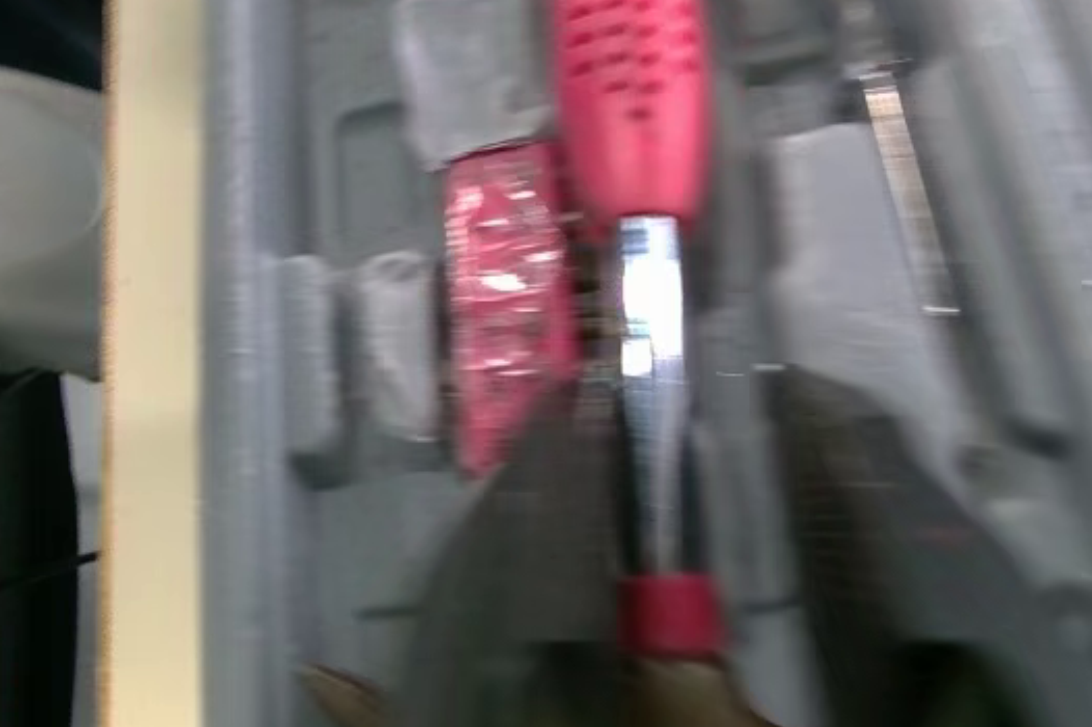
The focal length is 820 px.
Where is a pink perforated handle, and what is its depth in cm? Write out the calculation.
Position in the image: (632, 46)
Opposite edges: (555, 28), (702, 21)
Size in pixels = √((702 − 555)² + (28 − 21)²) = 147 px
True size ≈ 2.1 cm
Distance from the camera = focal length × true size ÷ size in pixels = 820 × 2.1 ÷ 147 = 11.7 cm
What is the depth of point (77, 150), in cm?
25.1
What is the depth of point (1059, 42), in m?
0.112
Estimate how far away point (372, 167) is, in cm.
13.5
